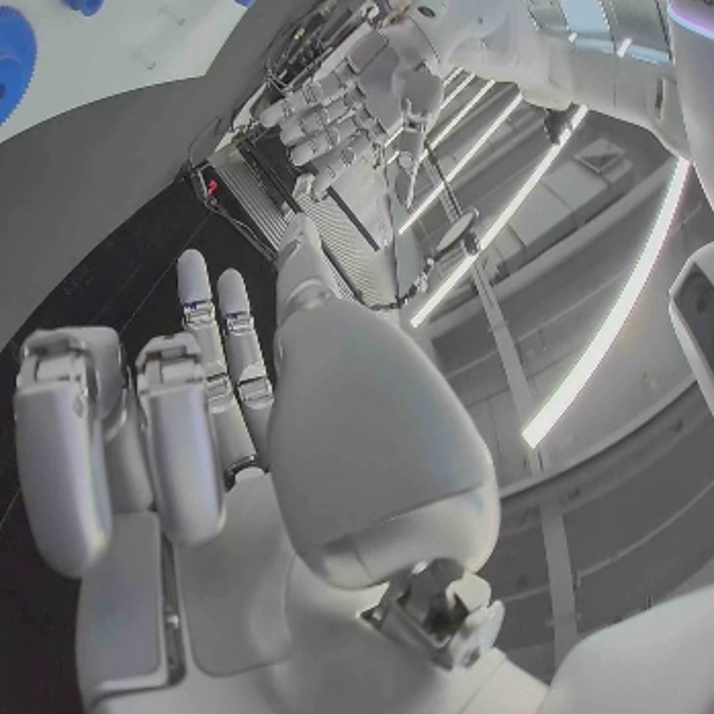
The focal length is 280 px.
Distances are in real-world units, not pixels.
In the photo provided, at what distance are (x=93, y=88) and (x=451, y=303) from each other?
3.723 meters

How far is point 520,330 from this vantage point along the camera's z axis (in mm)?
2797

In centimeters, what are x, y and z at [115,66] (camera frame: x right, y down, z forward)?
(-18.7, -18.0, 10.7)

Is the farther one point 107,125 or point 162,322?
point 162,322

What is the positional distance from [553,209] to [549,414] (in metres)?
2.760

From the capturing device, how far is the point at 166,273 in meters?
0.738

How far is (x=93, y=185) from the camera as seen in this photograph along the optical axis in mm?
199

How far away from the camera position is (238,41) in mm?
262

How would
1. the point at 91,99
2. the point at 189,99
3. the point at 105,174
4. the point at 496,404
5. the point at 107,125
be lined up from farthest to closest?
the point at 496,404, the point at 189,99, the point at 105,174, the point at 107,125, the point at 91,99

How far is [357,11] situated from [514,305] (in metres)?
3.124

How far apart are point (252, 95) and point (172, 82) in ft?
1.436

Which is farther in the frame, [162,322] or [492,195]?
[492,195]

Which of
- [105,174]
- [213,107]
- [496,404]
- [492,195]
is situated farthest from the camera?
[492,195]

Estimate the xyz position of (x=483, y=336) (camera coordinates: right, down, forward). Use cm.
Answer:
(151.1, -15.7, 312.4)

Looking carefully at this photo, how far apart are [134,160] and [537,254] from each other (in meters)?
3.856

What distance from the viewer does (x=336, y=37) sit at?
479mm

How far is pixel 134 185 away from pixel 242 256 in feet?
2.332

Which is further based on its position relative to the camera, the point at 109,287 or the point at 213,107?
the point at 109,287

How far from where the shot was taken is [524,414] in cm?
206.3

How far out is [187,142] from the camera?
0.405 metres

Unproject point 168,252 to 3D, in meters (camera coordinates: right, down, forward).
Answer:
(-0.628, -0.267, 0.747)

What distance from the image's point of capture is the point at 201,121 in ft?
1.288

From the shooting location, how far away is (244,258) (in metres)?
1.016
